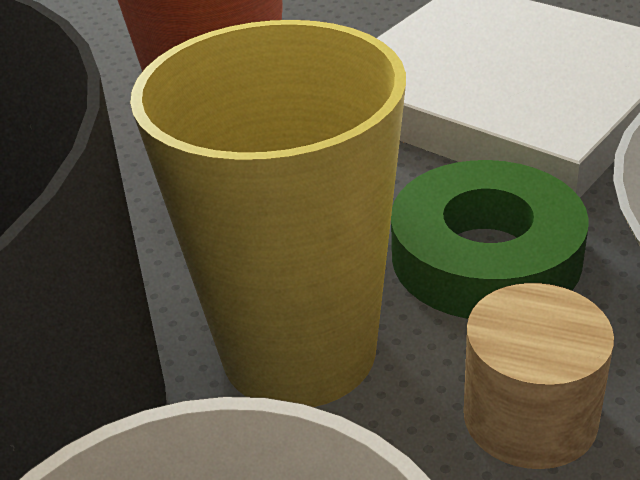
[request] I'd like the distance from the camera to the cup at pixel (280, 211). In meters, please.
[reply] The cup at pixel (280, 211) sits about 0.238 m away.
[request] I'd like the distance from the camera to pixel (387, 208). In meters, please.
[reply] Pixel (387, 208) sits about 0.265 m away.
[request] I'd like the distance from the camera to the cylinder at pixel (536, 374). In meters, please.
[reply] The cylinder at pixel (536, 374) sits about 0.255 m away.
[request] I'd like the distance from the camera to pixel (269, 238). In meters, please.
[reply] Pixel (269, 238) sits about 0.245 m away.
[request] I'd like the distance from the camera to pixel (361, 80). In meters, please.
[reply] Pixel (361, 80) sits about 0.277 m away.
